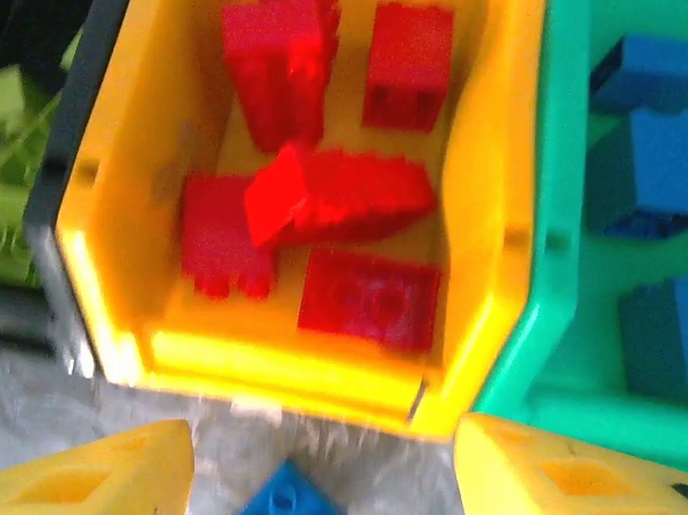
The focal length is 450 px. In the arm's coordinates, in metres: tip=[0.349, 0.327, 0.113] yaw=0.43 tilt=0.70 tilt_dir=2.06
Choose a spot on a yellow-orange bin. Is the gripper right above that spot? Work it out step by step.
Yellow-orange bin: pixel (167, 116)
Where the gripper would land: (333, 419)
Offset right in the picture ≈ -0.052 m
Offset up in the picture ≈ 0.098 m
Picture right, in the arm's axes = (cos(yaw), sin(yaw)) = (cos(0.43), sin(0.43)) = (0.909, 0.417)
Picture up, in the arm's axes = (-sin(yaw), cos(yaw)) = (-0.417, 0.909)
Move = offset right × picture right + offset up × picture up = -0.052 × (0.909, 0.417) + 0.098 × (-0.417, 0.909) = (-0.088, 0.067) m
Target = tip + move = (0.349, 0.327) + (-0.088, 0.067) = (0.261, 0.394) m
Length of the move = √((-0.088)² + 0.067²) = 0.111 m
Lined up (within 0.02 m)? 0.111 ≥ 0.02, so no
